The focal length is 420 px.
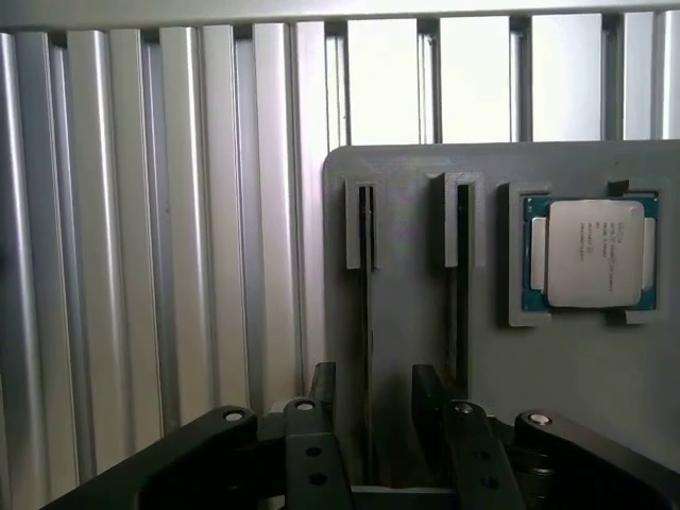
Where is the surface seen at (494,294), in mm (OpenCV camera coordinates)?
(66, 15, 177)

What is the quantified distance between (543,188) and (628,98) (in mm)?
67

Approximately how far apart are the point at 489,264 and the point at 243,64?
0.138 m

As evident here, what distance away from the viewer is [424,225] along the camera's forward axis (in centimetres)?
17.6

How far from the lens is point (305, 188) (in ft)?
0.602

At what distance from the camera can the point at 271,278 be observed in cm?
18.6

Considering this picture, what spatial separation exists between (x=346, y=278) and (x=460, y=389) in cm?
6.4

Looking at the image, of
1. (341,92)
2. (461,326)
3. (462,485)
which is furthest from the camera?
(341,92)

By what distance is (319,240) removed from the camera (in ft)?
0.603

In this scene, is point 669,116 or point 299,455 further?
point 669,116

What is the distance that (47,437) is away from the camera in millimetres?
190

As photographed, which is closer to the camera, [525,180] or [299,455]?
[299,455]

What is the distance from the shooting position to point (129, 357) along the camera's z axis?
0.619 ft

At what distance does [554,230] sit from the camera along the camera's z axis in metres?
0.162

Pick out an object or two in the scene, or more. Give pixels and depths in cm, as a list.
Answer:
- ram (366, 309): 16.7 cm
- grey holder plate (596, 393): 18.0 cm
- CPU (590, 253): 16.2 cm
- raised guide (359, 222): 16.3 cm
- slatted aluminium bench (159, 267): 18.8 cm

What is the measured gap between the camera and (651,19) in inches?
7.10

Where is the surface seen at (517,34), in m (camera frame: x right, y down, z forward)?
(0.079, -0.100, 0.183)

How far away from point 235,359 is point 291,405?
8.6cm
